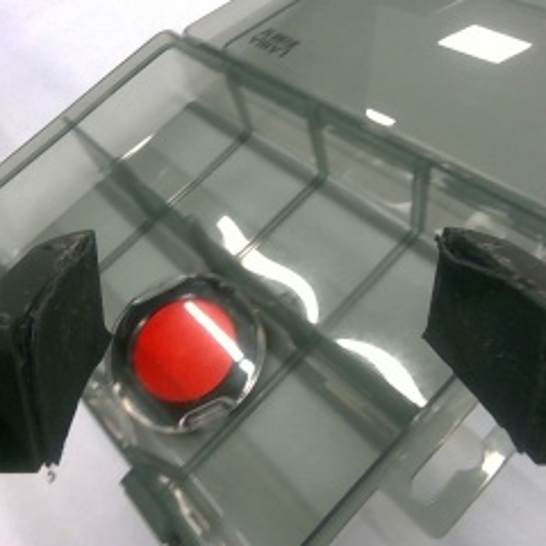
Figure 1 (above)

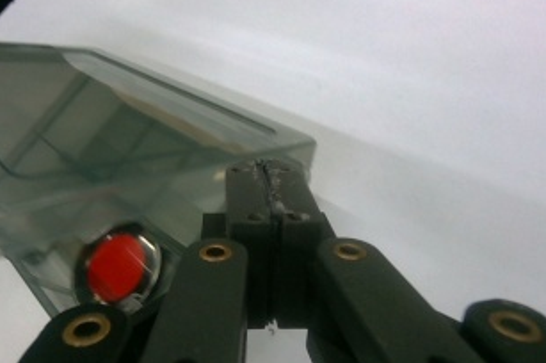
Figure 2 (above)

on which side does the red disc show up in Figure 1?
left
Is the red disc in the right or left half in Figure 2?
left
